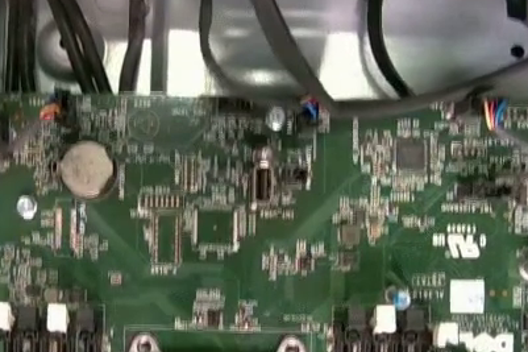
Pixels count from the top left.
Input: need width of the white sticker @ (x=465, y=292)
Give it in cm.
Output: 1.3 centimetres
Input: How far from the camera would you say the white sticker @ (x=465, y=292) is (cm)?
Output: 19.7 centimetres
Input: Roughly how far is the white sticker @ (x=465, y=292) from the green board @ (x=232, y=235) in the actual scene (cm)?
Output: 9.1 centimetres
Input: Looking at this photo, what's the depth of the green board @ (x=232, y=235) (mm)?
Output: 199 millimetres
